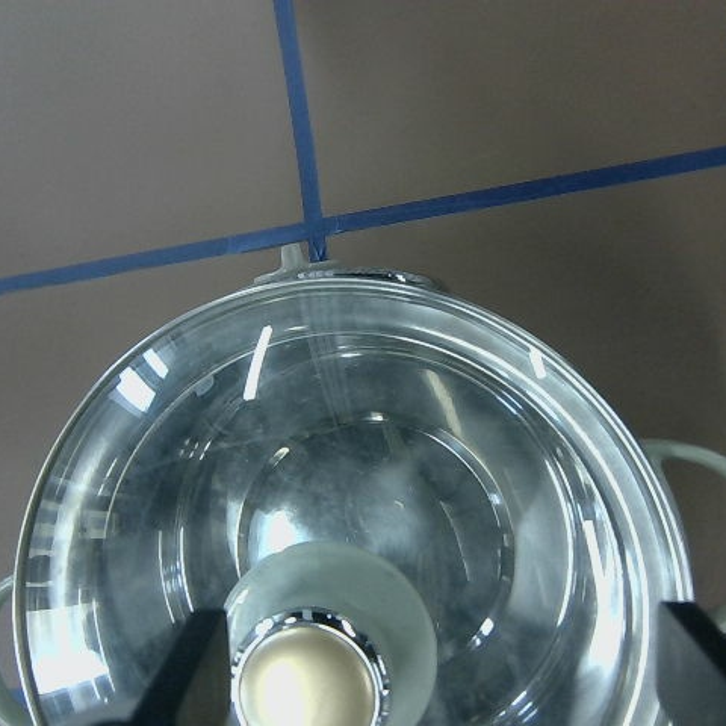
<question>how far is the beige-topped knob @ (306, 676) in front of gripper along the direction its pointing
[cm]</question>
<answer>The beige-topped knob @ (306, 676) is 2.6 cm ahead.</answer>
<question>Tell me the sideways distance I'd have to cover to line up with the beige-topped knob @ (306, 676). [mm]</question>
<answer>I'd say 33 mm to the left.</answer>
